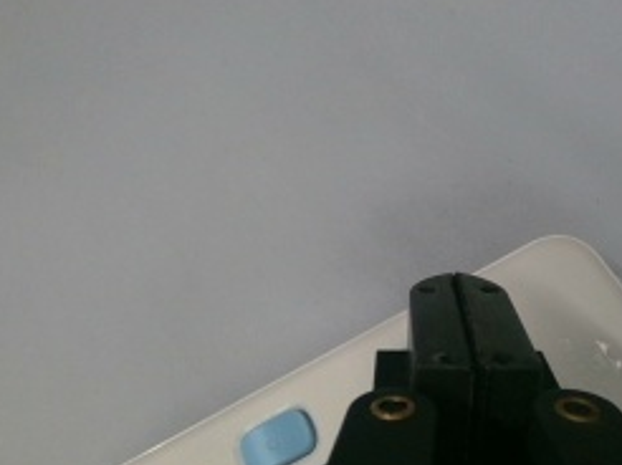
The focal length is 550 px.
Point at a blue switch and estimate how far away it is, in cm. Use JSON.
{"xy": [279, 440], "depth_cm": 13.4}
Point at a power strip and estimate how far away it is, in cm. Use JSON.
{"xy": [610, 357], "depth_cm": 12.6}
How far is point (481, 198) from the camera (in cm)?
18.3
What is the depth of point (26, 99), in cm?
25.6
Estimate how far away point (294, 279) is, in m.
0.185
